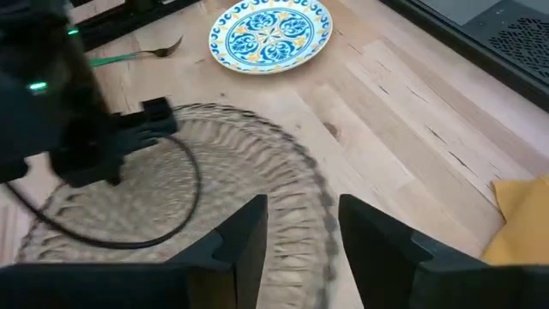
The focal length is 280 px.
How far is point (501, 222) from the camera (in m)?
0.28
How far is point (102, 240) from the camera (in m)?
0.32
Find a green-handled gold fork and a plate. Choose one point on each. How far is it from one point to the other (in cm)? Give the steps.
Green-handled gold fork: at (163, 52), depth ≈ 49.5 cm
Plate: at (269, 33), depth ≈ 47.0 cm
Difference across the image ≈ 19.2 cm
Depth difference = 49.5 − 47.0 = 2.5 cm
Distance = √(difference across the image² + depth difference²) = √(19.2² + 2.5²) = 19.4 cm
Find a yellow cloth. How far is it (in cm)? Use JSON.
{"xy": [519, 245], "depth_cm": 25.6}
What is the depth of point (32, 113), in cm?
18.6
